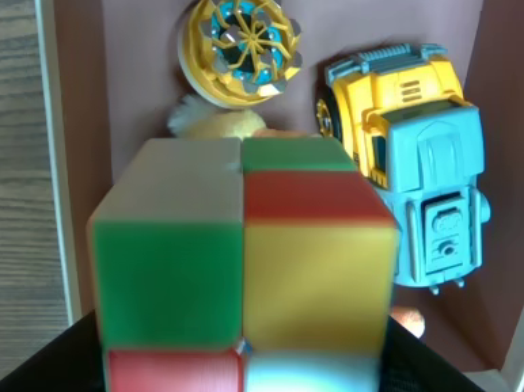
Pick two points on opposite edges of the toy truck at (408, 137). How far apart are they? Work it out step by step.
True span ≈ 10.9 cm
Edge pixels: (365, 52), (474, 268)
Span in the image = √((474 - 365)² + (268 - 52)²) = 242 px
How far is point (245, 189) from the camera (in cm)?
7.8
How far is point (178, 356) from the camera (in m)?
0.073
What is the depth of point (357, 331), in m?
0.071
